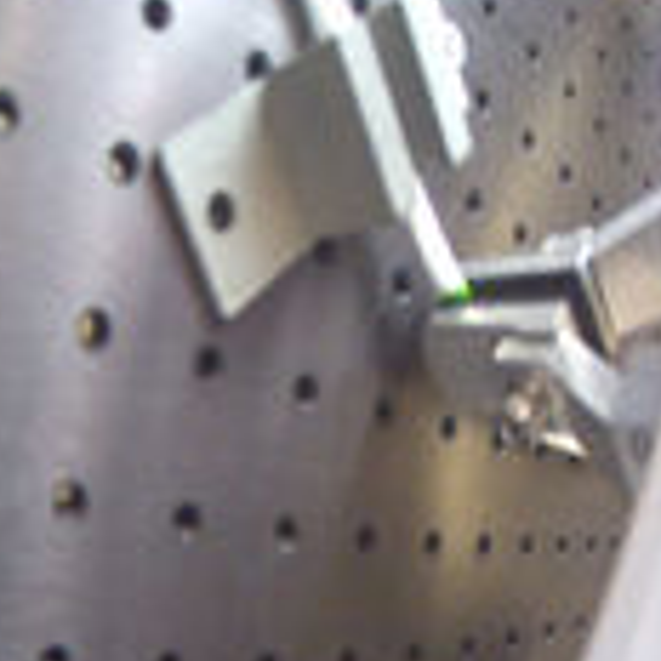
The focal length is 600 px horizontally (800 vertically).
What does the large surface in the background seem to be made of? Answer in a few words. Metal
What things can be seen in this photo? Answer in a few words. A surface with rows of holes, an angled bracket, and gripper-like parts
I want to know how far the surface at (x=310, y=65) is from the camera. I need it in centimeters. approx. 11.1cm
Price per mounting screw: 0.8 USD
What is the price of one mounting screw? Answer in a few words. 0.8 USD
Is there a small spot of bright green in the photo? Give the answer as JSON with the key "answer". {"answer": "yes"}
